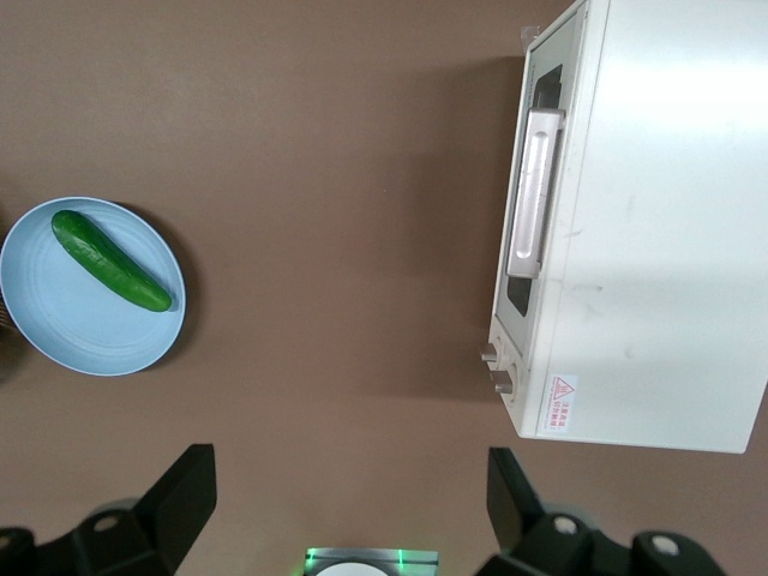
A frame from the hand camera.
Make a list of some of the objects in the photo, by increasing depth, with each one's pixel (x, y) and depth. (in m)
white toaster oven: [630, 304], 0.371 m
green cucumber: [84, 241], 0.533 m
light blue plate: [69, 316], 0.588 m

